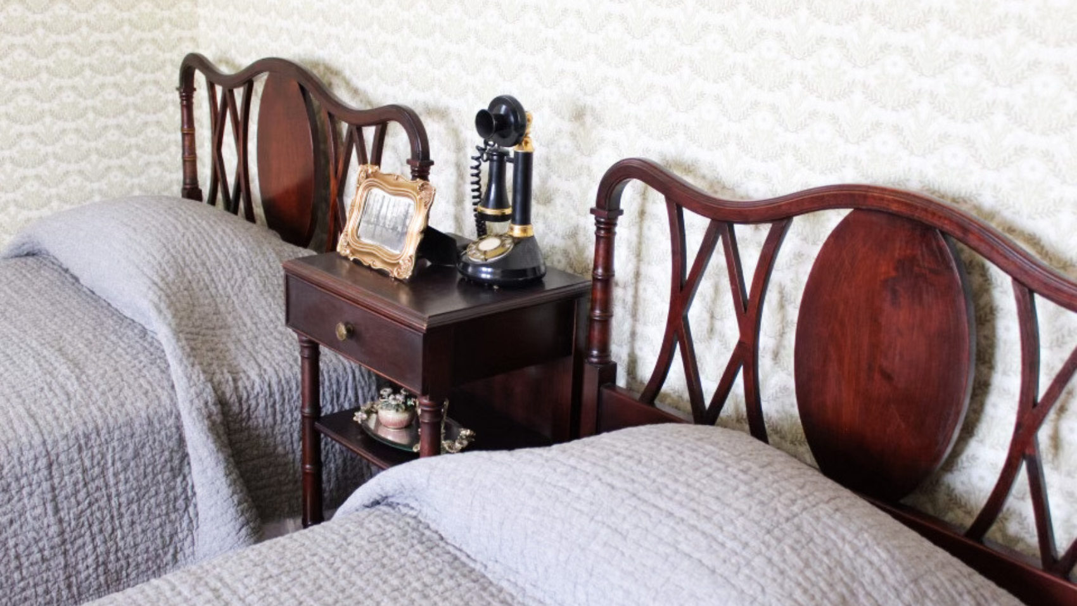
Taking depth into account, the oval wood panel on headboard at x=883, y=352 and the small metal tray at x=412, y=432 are 0.86 metres apart.
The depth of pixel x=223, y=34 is 3.69 metres.
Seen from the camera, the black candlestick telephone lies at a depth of 2.66 metres.
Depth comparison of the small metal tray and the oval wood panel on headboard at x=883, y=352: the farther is the small metal tray.
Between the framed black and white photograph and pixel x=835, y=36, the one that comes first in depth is pixel x=835, y=36.
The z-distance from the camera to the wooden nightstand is 2.53 metres.
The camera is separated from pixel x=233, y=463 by 2.78 metres.
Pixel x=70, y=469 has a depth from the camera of 2.66 metres.
